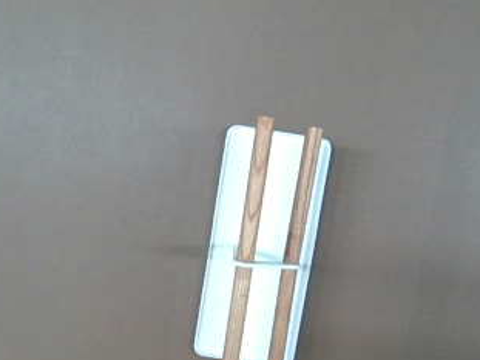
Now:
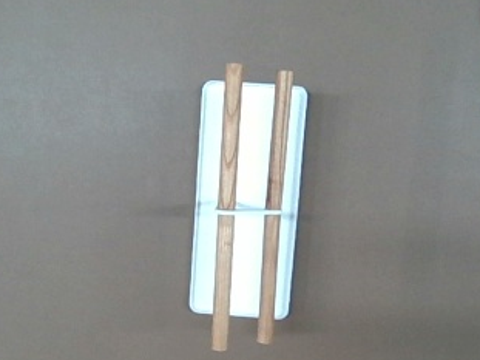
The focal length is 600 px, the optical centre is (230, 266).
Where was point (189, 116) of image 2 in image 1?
[210, 158]
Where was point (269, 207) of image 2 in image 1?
[287, 261]
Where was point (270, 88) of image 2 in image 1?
[296, 140]
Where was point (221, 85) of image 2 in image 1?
[247, 133]
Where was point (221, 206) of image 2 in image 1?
[240, 257]
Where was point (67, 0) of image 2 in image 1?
[99, 32]
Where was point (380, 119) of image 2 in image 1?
[401, 178]
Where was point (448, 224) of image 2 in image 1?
[460, 288]
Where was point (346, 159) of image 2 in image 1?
[364, 215]
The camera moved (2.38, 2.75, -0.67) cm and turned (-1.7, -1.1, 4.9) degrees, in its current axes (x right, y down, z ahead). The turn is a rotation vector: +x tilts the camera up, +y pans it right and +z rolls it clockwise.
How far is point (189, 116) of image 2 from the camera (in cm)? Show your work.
Match in image 1: (210, 158)
Lens distortion: small
With the camera's turn undone = (210, 158) rotated by (1.7, 1.1, -4.9) degrees = (211, 141)
Disparity in y = 141 - 116 = 25 px
Pixels from centre = 141 - 266 = -125 px
Depth = (focal length · move down - pixels from centre · move ahead) / disparity = (600 · 2.75 - (-125) · (-0.67)) / 25 = (1650 - 83.75) / 25 = 1566.25 / 25 = 62.6 cm
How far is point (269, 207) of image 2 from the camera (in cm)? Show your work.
Match in image 1: (287, 261)
Lens distortion: small
With the camera's turn undone = (287, 261) rotated by (1.7, 1.1, -4.9) degrees = (297, 238)
Disparity in y = 238 - 207 = 31 px
Pixels from centre = 238 - 266 = -28 px
Depth = (focal length · move down - pixels from centre · move ahead) / disparity = (600 · 2.75 - (-28) · (-0.67)) / 31 = (1650 - 18.76) / 31 = 1631.24 / 31 = 52.6 cm
